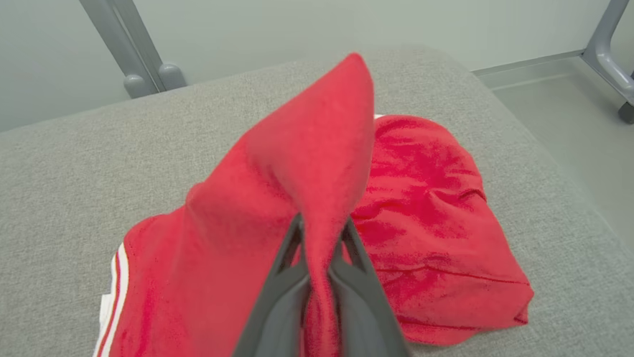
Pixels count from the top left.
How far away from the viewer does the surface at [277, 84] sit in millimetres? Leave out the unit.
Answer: 361
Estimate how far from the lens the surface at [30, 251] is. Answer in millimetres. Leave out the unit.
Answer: 247
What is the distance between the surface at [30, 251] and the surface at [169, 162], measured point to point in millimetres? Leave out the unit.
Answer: 117
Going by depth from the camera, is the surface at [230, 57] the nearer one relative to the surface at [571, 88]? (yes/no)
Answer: yes
